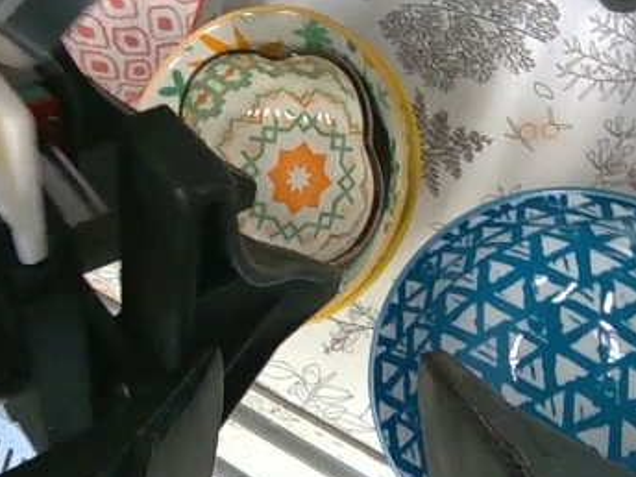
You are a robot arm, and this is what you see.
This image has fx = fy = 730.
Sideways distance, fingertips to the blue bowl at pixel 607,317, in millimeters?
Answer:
97 millimeters right
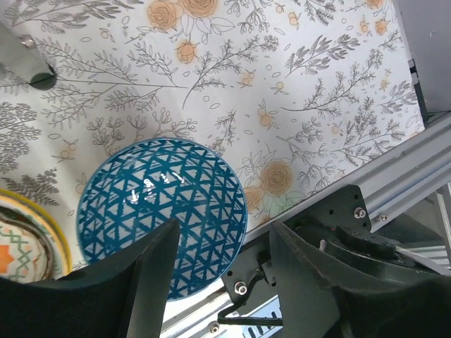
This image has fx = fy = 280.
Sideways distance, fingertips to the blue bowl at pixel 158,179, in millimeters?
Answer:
53 millimeters left
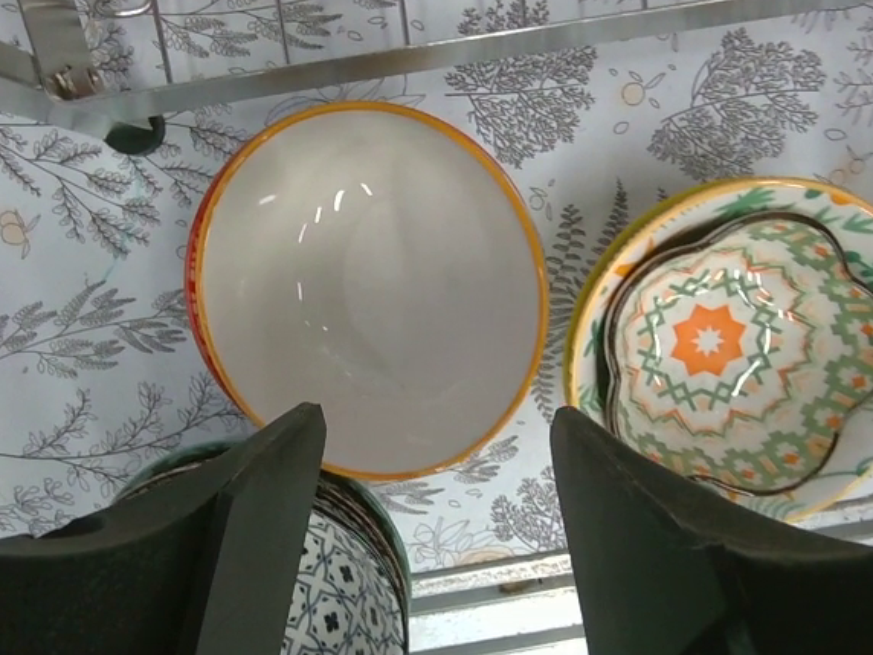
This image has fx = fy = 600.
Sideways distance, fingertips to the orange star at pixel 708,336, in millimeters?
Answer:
104 millimeters right
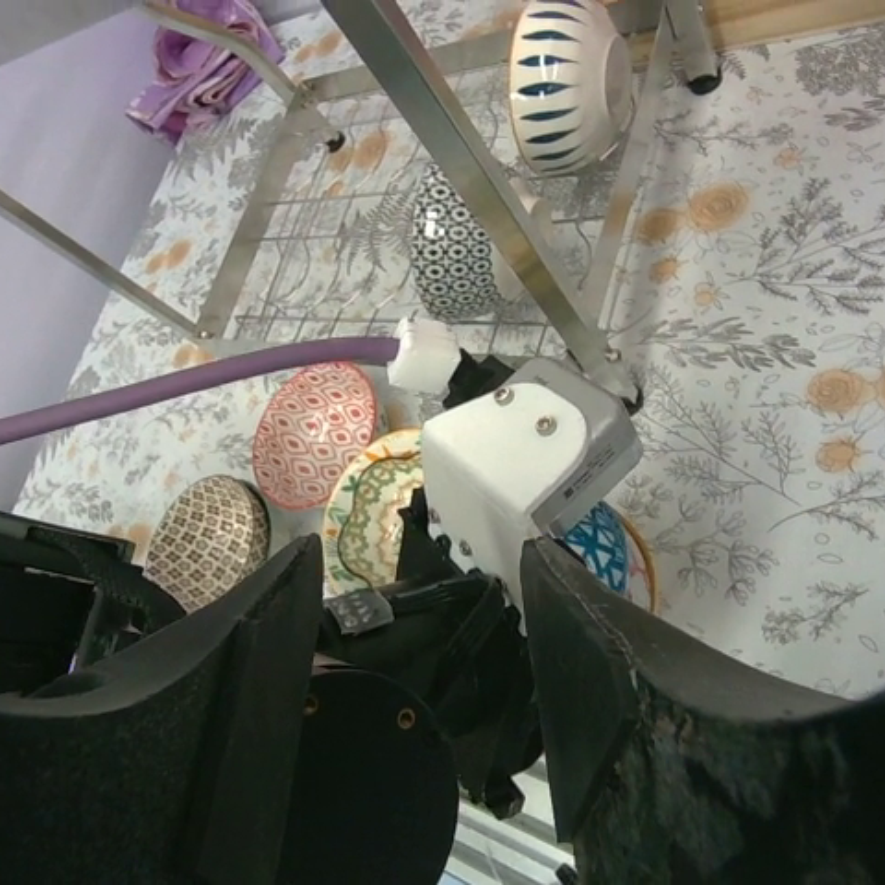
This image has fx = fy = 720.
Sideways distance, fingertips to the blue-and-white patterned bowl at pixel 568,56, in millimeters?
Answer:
87 millimeters right
